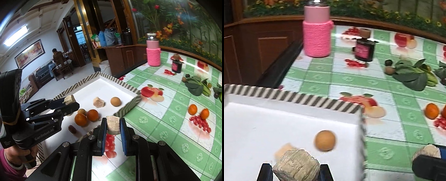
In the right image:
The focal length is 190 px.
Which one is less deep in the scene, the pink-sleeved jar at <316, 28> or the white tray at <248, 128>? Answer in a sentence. The closer one is the white tray.
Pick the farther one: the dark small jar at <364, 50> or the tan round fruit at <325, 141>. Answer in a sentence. The dark small jar lies farther out.
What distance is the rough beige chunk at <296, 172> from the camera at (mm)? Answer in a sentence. It's about 95 mm away.
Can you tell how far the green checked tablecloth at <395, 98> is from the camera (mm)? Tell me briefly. Around 380 mm.
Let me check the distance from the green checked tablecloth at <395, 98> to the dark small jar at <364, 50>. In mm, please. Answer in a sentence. They're about 192 mm apart.
